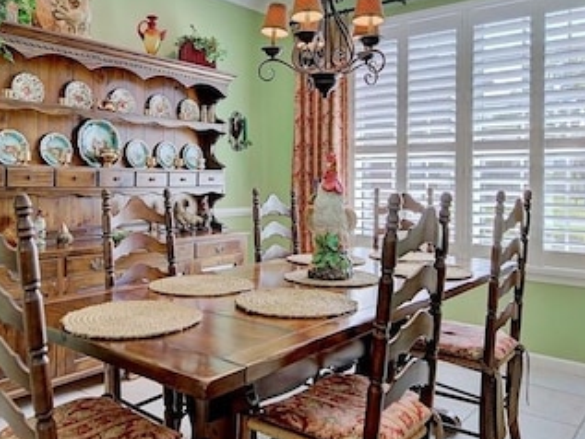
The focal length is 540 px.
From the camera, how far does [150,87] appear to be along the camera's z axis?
12.6ft

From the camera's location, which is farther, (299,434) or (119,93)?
(119,93)

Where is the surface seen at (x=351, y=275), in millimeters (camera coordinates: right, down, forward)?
(247, 236, 2404)

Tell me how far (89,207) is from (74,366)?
1.01 m

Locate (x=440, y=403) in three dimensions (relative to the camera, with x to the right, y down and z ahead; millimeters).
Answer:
(815, 1020, 3208)

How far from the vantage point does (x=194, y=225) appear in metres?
3.92

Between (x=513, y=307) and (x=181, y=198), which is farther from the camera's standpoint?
(x=181, y=198)

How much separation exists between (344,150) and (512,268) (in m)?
2.16

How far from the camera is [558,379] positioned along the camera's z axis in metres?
3.60

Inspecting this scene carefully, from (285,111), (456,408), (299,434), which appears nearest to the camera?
(299,434)

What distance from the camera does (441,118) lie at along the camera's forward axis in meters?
4.04

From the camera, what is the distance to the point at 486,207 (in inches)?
154

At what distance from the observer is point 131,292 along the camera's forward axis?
2.11 m

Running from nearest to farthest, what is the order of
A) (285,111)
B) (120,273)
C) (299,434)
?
(299,434) → (120,273) → (285,111)

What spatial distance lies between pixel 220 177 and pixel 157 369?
116 inches

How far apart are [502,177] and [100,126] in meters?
2.74

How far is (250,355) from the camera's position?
142cm

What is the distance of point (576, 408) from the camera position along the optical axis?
3151 mm

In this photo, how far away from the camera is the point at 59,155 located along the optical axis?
323 centimetres

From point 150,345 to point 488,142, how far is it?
3.07 metres

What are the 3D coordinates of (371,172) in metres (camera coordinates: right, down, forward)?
(0.62, -0.39, 4.41)

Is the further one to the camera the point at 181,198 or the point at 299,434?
the point at 181,198

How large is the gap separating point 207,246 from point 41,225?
115 centimetres
